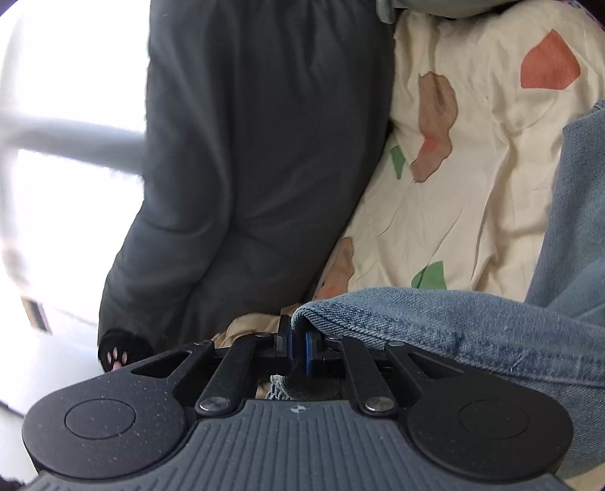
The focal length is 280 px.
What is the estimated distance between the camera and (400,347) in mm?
85

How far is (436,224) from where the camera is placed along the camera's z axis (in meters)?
0.289

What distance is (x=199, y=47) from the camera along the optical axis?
309 mm

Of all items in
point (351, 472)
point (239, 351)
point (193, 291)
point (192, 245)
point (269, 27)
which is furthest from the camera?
point (193, 291)

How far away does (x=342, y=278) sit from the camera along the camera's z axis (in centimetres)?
47.4

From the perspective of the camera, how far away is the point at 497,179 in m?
0.211

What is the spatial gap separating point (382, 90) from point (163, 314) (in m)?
0.671

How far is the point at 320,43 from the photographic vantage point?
306 millimetres

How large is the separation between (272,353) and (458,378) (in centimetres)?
6.0

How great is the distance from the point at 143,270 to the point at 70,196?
0.294 m

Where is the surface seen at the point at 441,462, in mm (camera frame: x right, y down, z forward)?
(26, 37, 36)

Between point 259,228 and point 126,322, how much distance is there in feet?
1.252

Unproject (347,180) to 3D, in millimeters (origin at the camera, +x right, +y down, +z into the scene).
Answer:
(76, -123, 435)

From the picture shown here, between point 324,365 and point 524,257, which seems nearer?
point 324,365

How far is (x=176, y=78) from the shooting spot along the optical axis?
0.358 meters

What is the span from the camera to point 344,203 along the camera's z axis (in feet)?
1.511

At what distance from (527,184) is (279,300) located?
497 mm

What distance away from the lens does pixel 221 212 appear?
1.577 feet

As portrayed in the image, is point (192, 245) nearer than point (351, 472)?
No

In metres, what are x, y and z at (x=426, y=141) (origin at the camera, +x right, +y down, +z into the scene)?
(0.169, -0.154, 0.326)

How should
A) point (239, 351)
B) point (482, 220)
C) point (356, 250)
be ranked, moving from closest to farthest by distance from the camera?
point (239, 351) → point (482, 220) → point (356, 250)

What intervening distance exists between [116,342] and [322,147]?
1.848ft

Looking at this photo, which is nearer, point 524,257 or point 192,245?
point 524,257
